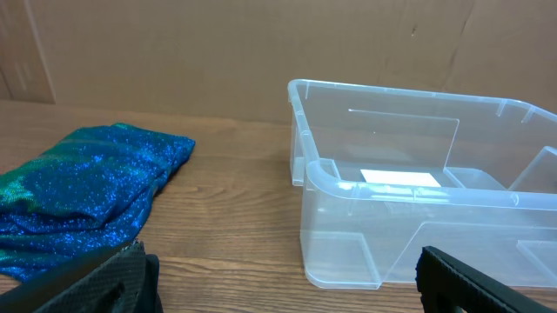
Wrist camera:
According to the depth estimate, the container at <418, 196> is 20.1 cm from the camera.
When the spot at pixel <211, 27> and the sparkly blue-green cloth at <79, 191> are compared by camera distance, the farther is the spot at pixel <211, 27>.
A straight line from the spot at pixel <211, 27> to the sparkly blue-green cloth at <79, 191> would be 37.5 cm long.
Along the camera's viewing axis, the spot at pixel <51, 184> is 29.2 cm out.
